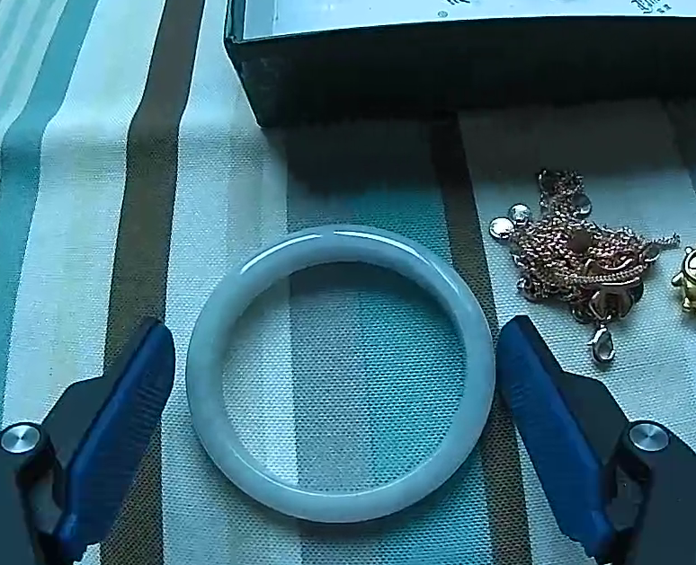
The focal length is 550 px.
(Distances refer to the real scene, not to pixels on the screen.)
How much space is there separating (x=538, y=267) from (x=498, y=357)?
0.079 feet

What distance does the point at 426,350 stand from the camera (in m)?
0.128

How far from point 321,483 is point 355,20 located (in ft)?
0.461

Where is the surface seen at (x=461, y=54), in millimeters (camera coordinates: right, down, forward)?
(29, -56, 128)

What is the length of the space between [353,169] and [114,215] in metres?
0.070

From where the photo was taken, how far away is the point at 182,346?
0.133 m

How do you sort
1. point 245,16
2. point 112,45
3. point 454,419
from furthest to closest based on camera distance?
1. point 112,45
2. point 245,16
3. point 454,419

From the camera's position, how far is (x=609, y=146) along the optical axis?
143 mm

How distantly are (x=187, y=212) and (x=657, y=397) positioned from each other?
131mm

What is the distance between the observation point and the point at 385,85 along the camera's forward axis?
0.456 feet

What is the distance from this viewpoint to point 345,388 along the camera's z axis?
0.126 m

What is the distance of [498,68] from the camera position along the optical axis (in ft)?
0.438

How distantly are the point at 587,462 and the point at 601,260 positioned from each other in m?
0.064

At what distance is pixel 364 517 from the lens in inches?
4.26

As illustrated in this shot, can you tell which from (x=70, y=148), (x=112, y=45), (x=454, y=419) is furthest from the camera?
(x=112, y=45)

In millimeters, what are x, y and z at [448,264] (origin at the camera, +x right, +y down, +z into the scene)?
(23, -4, 128)

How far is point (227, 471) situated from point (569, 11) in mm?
175

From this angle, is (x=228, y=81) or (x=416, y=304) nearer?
(x=416, y=304)

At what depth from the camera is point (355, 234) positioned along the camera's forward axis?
131 millimetres

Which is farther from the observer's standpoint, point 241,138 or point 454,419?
point 241,138

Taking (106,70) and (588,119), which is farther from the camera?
(106,70)

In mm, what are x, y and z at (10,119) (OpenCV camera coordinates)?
(-122, -54, 166)

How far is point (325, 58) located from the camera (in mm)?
128
